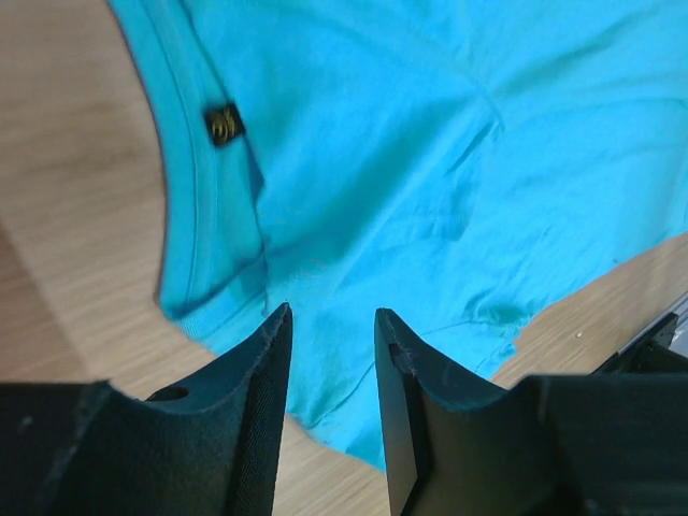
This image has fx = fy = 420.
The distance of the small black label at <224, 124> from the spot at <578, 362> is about 526 mm.
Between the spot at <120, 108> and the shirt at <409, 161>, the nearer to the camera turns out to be the spot at <120, 108>.
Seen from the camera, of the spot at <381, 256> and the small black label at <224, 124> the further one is the spot at <381, 256>.
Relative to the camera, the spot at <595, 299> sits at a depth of 492 mm.
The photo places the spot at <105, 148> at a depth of 173 mm.
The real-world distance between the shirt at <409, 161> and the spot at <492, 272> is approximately 150 mm.
